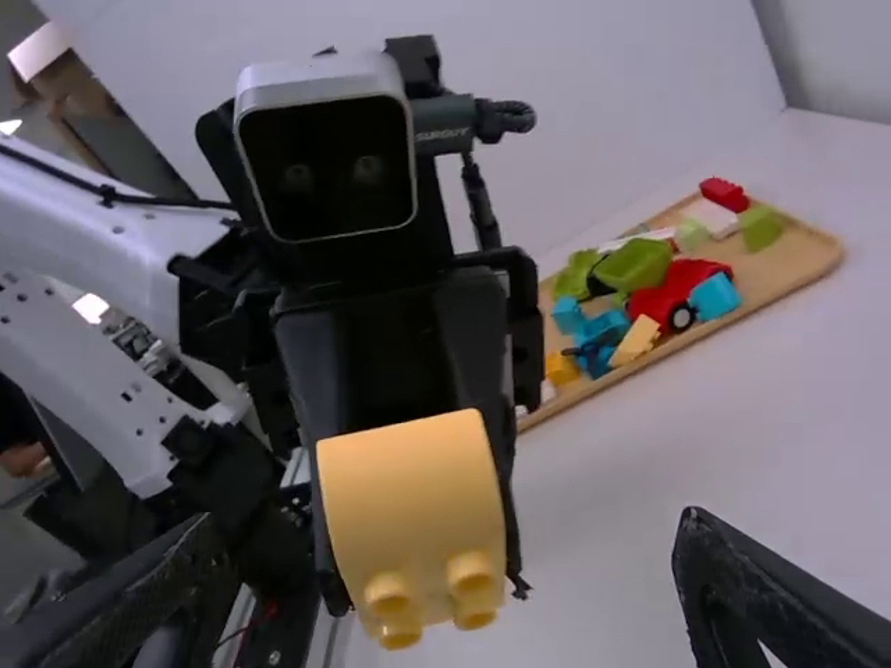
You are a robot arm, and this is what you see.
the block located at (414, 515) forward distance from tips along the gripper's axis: 0.007 meters
